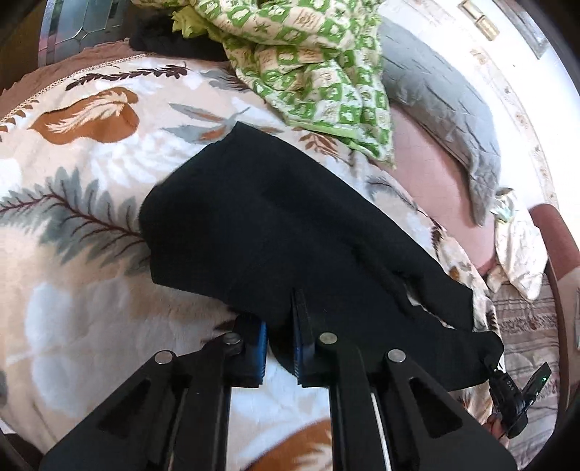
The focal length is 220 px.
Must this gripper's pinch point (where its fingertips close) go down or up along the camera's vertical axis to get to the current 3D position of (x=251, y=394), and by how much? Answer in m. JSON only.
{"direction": "down", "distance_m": 0.072}

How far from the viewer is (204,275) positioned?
4.38 inches

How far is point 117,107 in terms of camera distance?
16.4 centimetres

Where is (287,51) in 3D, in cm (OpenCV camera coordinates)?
(1.5, -30.8, 27.7)

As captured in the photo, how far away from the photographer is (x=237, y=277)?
0.382 feet

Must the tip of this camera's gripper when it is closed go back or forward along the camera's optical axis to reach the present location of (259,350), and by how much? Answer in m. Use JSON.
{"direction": "back", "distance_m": 0.055}

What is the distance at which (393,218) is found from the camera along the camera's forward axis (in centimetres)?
34.9

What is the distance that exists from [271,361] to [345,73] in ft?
1.49

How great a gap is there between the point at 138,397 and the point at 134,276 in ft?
0.31

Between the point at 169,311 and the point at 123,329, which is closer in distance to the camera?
the point at 123,329

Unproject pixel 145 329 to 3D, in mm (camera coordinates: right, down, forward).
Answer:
(-81, 56, 110)

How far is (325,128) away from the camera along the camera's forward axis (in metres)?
0.34

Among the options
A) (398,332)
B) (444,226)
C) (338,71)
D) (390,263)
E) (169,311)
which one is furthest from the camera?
(444,226)

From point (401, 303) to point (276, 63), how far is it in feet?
1.31

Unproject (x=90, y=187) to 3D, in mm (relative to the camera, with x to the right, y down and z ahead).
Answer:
(-150, -39, 128)

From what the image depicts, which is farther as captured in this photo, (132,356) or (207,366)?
(132,356)

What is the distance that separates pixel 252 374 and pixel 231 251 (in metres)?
0.07

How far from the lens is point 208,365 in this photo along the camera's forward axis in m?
0.06

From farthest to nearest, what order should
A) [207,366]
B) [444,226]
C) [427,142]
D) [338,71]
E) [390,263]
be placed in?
1. [444,226]
2. [427,142]
3. [338,71]
4. [390,263]
5. [207,366]

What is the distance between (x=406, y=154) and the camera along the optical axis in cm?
45.8

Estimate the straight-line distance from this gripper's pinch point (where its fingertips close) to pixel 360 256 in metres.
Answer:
0.11

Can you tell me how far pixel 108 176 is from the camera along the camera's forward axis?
14.1 cm

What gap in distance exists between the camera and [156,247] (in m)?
0.11

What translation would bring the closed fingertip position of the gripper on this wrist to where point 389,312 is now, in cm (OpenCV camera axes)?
(11.2, 4.1, 6.5)

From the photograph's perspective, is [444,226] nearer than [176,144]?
No

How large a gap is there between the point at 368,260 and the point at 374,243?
20 millimetres

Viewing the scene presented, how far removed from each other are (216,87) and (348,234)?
0.30 metres
